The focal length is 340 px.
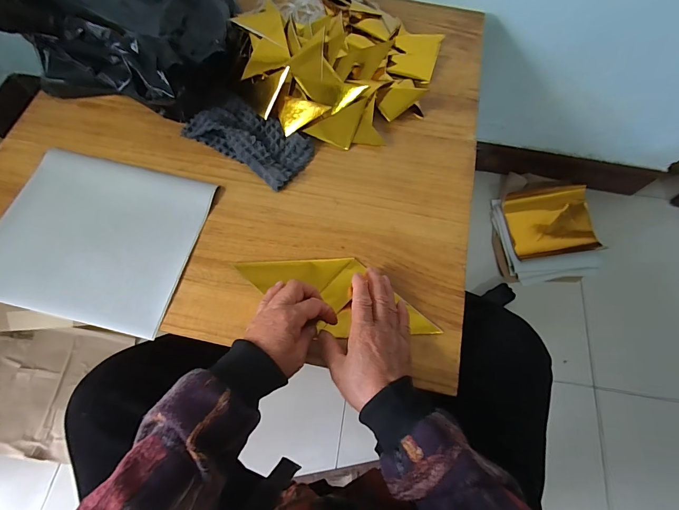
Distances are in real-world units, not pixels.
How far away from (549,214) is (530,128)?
24.9 cm

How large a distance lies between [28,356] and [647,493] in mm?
2302

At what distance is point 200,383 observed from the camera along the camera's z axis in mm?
287

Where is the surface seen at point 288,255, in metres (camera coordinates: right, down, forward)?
(-0.066, 0.000, 0.430)

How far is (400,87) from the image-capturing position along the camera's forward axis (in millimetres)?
502

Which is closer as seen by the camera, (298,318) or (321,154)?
(298,318)

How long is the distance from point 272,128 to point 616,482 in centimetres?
214.4

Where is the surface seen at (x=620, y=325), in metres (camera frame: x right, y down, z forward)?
(1.143, 0.287, 1.367)

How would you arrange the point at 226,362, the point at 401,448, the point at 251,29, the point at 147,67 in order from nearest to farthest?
the point at 401,448
the point at 226,362
the point at 147,67
the point at 251,29

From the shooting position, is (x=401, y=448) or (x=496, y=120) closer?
(x=401, y=448)

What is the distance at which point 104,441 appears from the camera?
0.403 metres

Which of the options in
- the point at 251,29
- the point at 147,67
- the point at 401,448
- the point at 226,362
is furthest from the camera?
the point at 251,29

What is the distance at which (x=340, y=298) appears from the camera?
41.1 centimetres

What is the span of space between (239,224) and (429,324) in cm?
27.4

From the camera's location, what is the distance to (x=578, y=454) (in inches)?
31.57

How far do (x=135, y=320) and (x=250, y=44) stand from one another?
1.344 ft

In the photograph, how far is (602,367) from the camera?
145.6cm

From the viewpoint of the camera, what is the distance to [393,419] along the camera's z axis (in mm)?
306

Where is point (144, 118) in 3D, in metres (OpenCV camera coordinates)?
(-0.293, -0.205, 0.504)

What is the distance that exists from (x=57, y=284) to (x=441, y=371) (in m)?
0.472

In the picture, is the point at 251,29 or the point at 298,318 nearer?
the point at 298,318

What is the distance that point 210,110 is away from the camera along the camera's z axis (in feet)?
1.626

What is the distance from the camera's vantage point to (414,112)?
51.7cm
